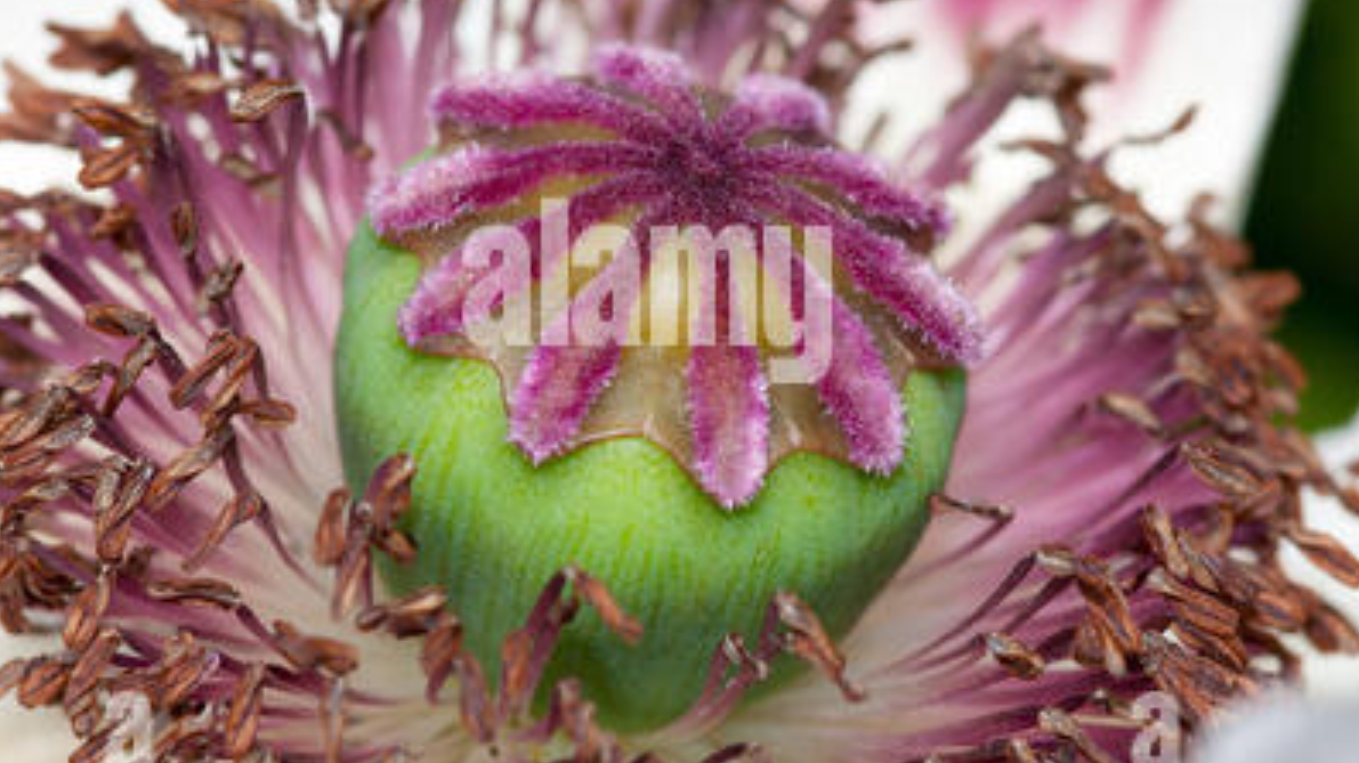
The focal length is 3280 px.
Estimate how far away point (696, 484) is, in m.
0.087
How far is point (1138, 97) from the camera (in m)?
0.124
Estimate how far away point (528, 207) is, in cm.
9.1
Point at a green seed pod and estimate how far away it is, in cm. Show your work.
Pixel: (611, 511)
Edges: (344, 436), (878, 586)
Size in pixels = √((878 - 344)² + (586 - 436)²) = 555 px
Actual size ≈ 1.5 cm
Depth = focal length × actual size / size in pixels = 3280 × 1.5 / 555 = 8.9 cm
